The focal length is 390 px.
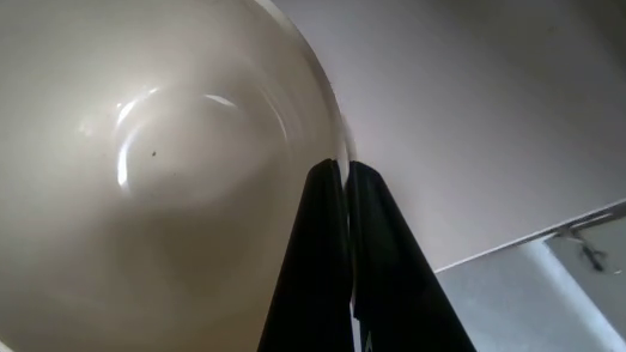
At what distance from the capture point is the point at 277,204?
165 mm

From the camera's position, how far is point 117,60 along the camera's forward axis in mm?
159

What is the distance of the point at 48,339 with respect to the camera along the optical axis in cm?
13.9

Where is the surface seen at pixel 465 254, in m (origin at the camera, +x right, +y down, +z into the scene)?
(0.072, 0.037, 0.186)

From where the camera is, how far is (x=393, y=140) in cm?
21.1

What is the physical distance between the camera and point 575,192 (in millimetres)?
174

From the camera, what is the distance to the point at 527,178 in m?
0.183

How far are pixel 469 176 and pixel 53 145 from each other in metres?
0.187

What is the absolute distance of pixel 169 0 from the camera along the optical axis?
14.1cm

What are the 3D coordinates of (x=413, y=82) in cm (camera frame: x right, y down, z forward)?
(5.5, -5.1, 21.5)

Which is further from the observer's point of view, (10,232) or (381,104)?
(381,104)

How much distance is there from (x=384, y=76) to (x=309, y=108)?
0.327 feet

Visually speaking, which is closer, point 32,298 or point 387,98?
point 32,298

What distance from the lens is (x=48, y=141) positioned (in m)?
0.160

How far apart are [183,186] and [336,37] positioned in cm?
13.1

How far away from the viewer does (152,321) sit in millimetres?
156

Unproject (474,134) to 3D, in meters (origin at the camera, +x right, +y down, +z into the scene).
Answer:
(0.081, -0.021, 0.197)

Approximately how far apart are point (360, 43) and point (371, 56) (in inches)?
0.46

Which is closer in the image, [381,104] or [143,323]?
[143,323]

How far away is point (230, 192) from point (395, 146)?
9.1 centimetres

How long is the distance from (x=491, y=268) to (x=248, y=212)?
46.9 centimetres
